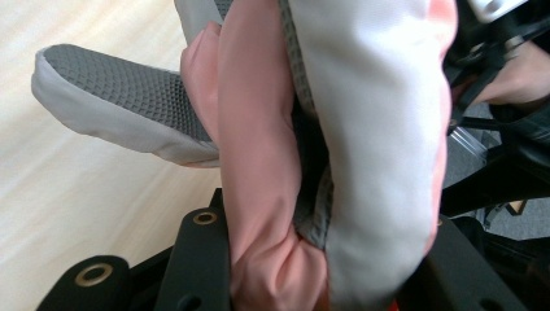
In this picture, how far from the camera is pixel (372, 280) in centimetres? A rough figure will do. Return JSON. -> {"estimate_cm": 6}
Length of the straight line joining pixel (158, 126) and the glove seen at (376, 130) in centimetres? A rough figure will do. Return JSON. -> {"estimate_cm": 7}
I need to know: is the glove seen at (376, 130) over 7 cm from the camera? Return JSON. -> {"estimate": false}
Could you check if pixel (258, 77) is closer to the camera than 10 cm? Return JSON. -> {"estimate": true}
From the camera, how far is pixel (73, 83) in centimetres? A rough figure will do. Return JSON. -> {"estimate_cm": 8}
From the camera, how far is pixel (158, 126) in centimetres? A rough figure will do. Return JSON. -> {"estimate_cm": 9}
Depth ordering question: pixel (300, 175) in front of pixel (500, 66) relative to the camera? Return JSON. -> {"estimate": true}
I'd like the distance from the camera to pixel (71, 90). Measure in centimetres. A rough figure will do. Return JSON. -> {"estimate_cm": 8}
